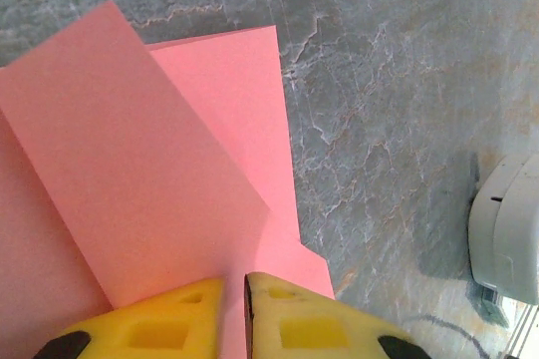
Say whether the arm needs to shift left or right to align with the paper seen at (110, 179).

Left

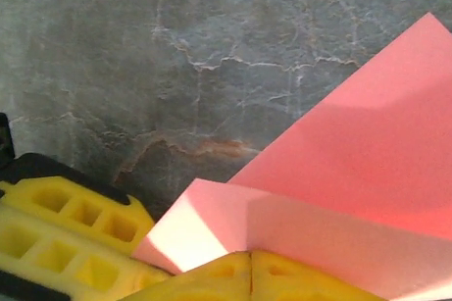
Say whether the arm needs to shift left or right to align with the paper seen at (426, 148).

Right

